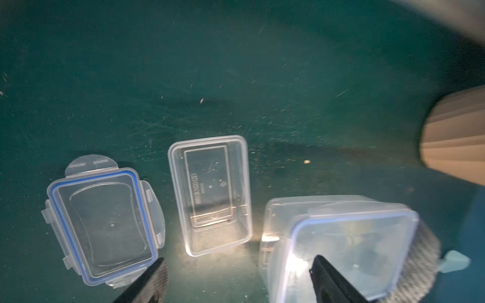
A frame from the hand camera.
Question: teleop check: sideways distance from claw to the small lunch box at column 210, row 194?
Answer: 4.1 cm left

Question: fingertips to the blue-trimmed small lid at column 102, row 225 under 30 cm?
Answer: yes

Question: 20 cm forward along the gripper axis — would that still leave it short of the small lunch box at column 210, row 194?
Answer: no

